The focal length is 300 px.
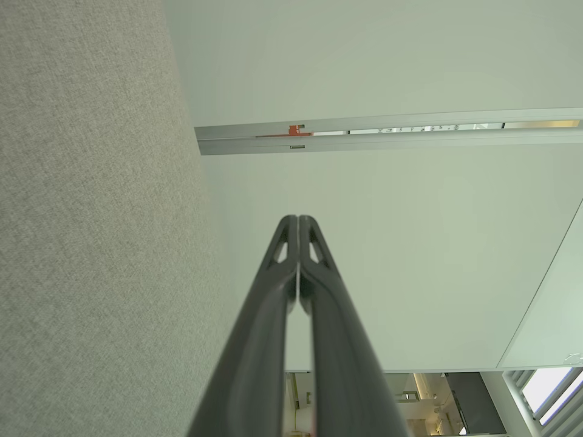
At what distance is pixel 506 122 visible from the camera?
681 mm

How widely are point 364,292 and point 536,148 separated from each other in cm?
62.0

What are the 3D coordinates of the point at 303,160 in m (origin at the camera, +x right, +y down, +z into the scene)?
(0.031, -0.147, 0.731)

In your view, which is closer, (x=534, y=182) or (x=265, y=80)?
(x=265, y=80)

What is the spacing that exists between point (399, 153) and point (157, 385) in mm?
674

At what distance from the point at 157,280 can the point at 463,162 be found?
748 mm

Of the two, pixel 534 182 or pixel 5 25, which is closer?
pixel 5 25

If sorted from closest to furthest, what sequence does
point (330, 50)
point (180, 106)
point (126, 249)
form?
point (126, 249), point (180, 106), point (330, 50)

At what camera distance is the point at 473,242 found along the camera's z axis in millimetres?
874

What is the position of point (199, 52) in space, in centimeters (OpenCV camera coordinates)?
(-19.3, -35.2, 60.3)

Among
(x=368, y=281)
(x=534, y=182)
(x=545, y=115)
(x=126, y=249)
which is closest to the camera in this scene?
(x=126, y=249)

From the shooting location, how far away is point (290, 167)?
2.429ft

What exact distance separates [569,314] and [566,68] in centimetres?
85.5

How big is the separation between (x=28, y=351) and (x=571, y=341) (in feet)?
5.11

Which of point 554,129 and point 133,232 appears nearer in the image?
point 133,232

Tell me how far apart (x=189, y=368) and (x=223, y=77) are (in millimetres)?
562

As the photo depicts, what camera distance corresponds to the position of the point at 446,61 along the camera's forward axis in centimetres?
60.0

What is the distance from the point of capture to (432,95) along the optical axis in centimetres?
63.8

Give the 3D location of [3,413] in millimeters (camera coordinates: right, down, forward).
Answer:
(-140, 95, 136)

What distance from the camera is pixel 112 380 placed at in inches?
8.23

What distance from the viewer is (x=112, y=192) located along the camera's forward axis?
0.21 meters

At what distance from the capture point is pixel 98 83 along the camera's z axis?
200 mm

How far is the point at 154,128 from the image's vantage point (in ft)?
0.89
